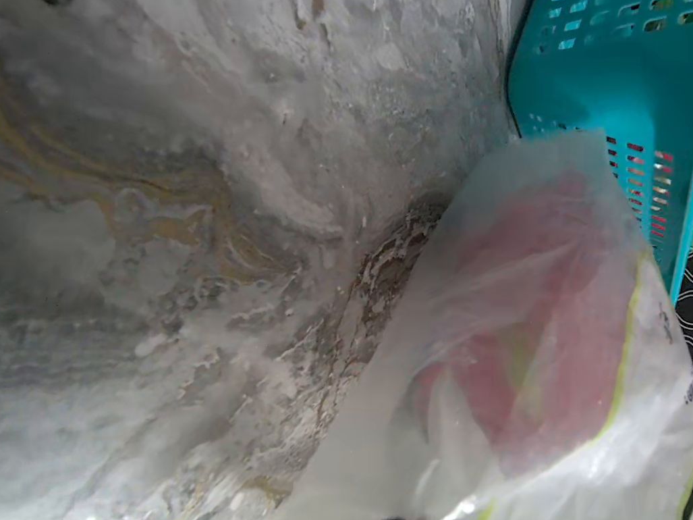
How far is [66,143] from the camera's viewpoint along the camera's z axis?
0.325 feet

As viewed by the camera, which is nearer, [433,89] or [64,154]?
[64,154]

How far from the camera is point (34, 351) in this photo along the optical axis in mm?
100

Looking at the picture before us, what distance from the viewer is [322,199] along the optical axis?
15.5 cm

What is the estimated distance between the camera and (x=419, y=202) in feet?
0.66

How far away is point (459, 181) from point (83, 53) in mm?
169

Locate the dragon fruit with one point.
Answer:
(521, 332)

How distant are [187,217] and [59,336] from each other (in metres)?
0.04

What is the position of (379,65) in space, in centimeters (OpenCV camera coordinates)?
(1.3, -6.4, 16.6)

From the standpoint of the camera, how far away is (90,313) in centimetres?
10.7

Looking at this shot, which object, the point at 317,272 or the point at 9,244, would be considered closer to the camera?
the point at 9,244

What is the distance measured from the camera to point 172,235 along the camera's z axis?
11.8cm

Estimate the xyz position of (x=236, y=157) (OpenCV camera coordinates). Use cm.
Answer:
(-2.8, -2.5, 12.8)

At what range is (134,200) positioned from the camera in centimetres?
11.0

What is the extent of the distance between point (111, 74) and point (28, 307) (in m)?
0.05

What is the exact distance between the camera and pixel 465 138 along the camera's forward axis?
0.23 metres

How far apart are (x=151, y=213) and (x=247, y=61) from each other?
4.4cm

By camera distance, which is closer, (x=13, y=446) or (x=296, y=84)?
(x=13, y=446)
